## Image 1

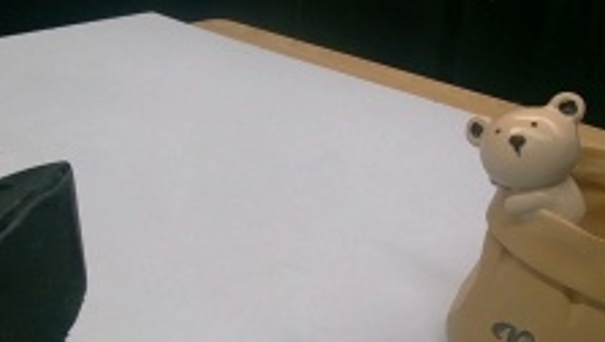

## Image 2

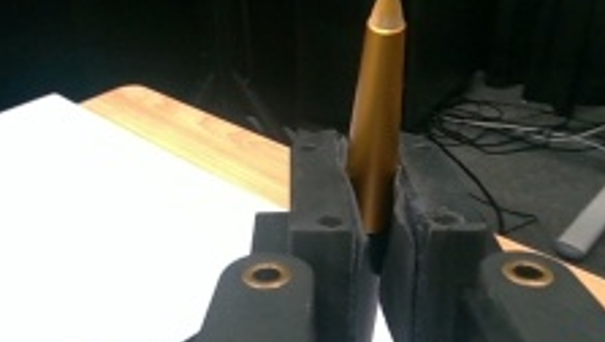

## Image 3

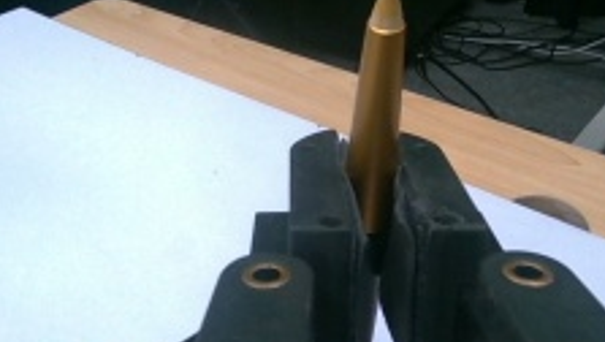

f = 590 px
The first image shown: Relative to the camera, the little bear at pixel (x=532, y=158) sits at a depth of 16.7 cm.
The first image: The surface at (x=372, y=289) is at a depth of 26.2 cm.
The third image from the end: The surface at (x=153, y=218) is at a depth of 30.6 cm.
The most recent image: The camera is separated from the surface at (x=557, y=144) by 40.3 cm.
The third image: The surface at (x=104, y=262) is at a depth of 32.1 cm.
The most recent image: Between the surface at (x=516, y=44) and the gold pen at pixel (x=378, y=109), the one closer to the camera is the gold pen at pixel (x=378, y=109).
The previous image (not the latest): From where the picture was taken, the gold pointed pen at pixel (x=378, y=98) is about 9.1 cm away.
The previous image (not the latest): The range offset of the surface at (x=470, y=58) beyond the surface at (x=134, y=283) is 163.5 cm.
